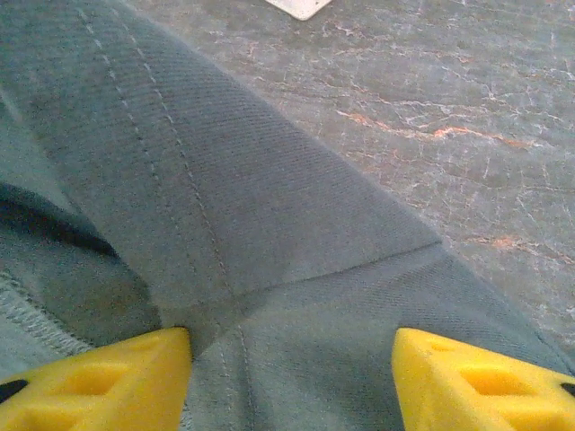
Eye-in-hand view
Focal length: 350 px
The segment joining the surface at x=250, y=49 and the surface at x=104, y=141 has a length of 359 millimeters.
In this photo, of the surface at x=104, y=141 and the surface at x=387, y=39, the more distant one is the surface at x=387, y=39.
The actual distance between the surface at x=365, y=297 and the surface at x=87, y=77 is close to 91 millimeters.
